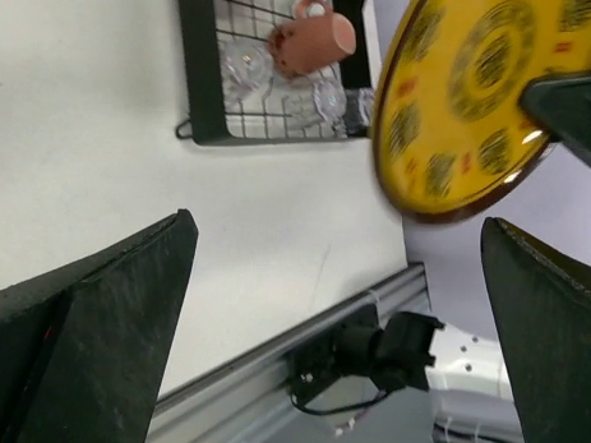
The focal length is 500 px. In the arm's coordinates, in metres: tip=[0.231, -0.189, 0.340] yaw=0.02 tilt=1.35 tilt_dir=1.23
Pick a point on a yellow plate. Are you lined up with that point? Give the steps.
Yellow plate: pixel (518, 3)
Where the gripper would land if lowered straight down: left of the picture
Offset right in the picture: about 0.062 m
Offset up in the picture: about 0.096 m
Picture right, in the arm's axes = (cos(yaw), sin(yaw)) = (cos(0.02), sin(0.02)) = (1.000, 0.020)
Picture up, in the arm's axes = (-sin(yaw), cos(yaw)) = (-0.020, 1.000)
Move = offset right * picture right + offset up * picture up = 0.062 * (1.000, 0.020) + 0.096 * (-0.020, 1.000) = (0.060, 0.097) m
New position = tip + move = (0.231, -0.189) + (0.060, 0.097) = (0.291, -0.092) m
Length of the move = sqrt(0.060^2 + 0.097^2) = 0.114 m
Lined up (within 0.02 m)? 0.114 >= 0.02, so no
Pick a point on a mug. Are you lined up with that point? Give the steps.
Mug: pixel (305, 44)
Where the gripper would land if lowered straight down: left of the picture
Offset right in the picture: about 0.270 m
Offset up in the picture: about 0.259 m
Picture right, in the arm's axes = (cos(yaw), sin(yaw)) = (cos(0.02), sin(0.02)) = (1.000, 0.020)
Picture up, in the arm's axes = (-sin(yaw), cos(yaw)) = (-0.020, 1.000)
Move = offset right * picture right + offset up * picture up = 0.270 * (1.000, 0.020) + 0.259 * (-0.020, 1.000) = (0.265, 0.264) m
New position = tip + move = (0.231, -0.189) + (0.265, 0.264) = (0.496, 0.075) m
Length of the move = sqrt(0.265^2 + 0.264^2) = 0.374 m
Lined up (within 0.02 m)? 0.374 >= 0.02, so no
